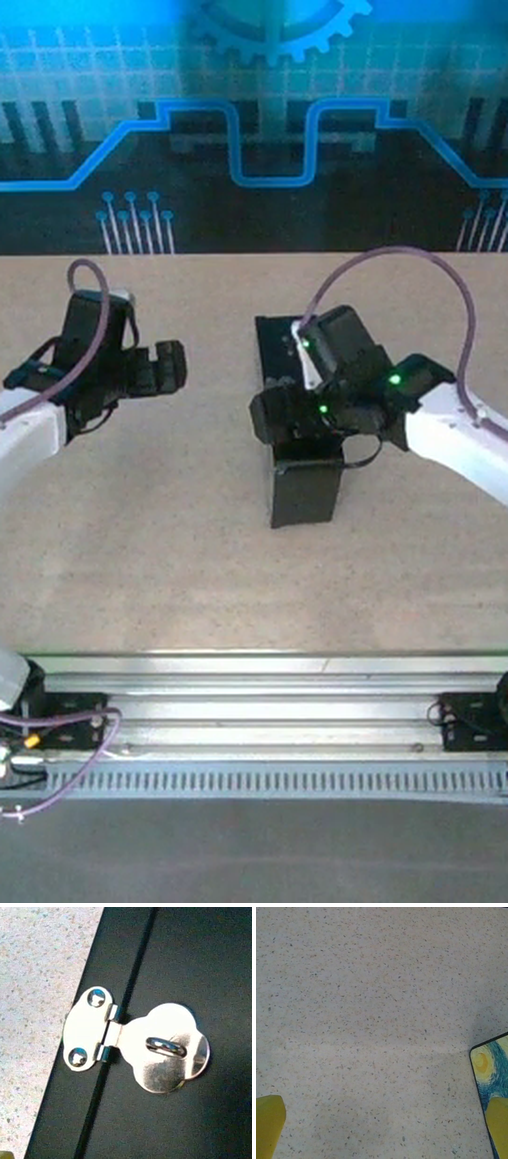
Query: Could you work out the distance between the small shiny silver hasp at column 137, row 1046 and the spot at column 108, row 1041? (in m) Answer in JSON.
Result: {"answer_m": 0.008}
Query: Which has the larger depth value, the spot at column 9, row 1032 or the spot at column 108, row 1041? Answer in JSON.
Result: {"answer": "spot at column 9, row 1032"}
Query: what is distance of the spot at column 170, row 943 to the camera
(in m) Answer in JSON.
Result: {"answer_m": 0.088}
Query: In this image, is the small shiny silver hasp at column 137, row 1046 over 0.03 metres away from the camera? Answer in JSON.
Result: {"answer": true}
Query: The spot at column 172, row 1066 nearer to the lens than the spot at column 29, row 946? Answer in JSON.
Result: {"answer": true}
